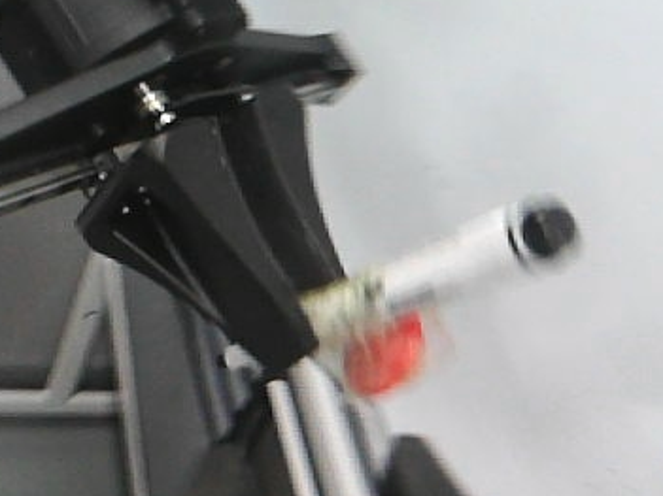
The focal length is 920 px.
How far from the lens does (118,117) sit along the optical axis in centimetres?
24.4

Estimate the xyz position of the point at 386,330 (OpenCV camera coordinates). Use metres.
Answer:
(0.014, 0.022, 0.243)

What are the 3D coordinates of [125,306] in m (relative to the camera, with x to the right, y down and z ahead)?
(-0.224, 0.064, 1.002)

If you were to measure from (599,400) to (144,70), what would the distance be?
228 mm

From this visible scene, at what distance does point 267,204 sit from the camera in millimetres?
261

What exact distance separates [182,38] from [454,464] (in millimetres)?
280

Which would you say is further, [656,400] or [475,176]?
[475,176]

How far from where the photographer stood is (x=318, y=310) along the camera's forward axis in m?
0.25

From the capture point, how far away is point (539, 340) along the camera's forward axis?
40.3 centimetres

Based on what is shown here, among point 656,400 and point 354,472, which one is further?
point 354,472

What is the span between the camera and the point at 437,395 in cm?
46.8

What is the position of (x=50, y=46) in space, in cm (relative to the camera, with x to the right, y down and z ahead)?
(-7.6, -5.4, 24.9)

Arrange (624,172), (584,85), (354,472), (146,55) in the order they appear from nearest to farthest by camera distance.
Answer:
(146,55)
(624,172)
(584,85)
(354,472)

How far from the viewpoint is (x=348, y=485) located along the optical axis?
537 mm

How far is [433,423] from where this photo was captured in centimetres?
47.0

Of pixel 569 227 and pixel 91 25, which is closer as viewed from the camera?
pixel 569 227

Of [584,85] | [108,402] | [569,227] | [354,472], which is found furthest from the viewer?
[108,402]

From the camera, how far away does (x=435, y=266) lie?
226 mm

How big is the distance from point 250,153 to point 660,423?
187 mm

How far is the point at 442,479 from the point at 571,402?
301 mm

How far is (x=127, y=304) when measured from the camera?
100.3 cm

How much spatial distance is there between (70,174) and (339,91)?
0.368 feet

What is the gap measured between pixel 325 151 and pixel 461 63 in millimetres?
156
